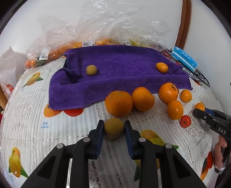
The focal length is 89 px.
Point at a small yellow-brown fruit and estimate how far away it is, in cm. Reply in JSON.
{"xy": [113, 127], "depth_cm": 10.3}
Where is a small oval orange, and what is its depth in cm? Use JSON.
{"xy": [162, 67], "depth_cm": 22.5}
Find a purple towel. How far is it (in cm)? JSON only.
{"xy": [115, 69], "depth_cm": 21.8}
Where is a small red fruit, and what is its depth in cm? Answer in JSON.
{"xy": [184, 121], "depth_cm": 12.1}
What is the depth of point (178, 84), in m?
0.194
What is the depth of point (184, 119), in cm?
12.3
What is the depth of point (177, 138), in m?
0.114
